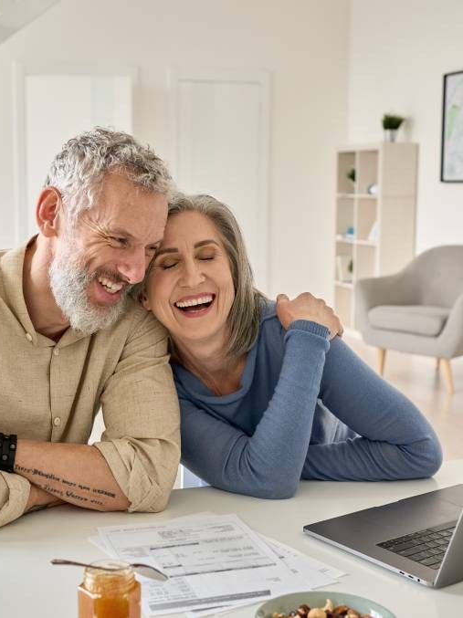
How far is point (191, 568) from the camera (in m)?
1.343
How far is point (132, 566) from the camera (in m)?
1.071
